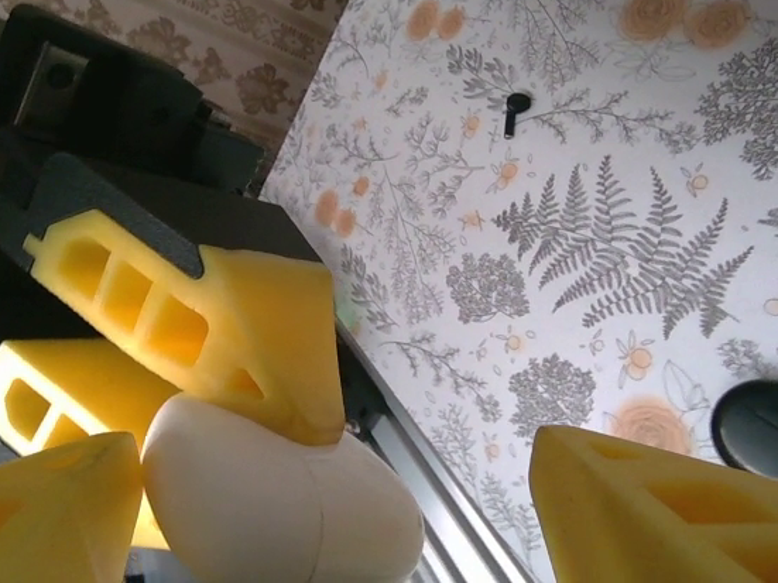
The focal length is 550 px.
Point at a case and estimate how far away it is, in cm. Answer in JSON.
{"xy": [277, 499], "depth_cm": 7.7}
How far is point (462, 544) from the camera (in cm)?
36.5
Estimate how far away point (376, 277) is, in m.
0.490
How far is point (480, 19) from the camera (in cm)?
44.9
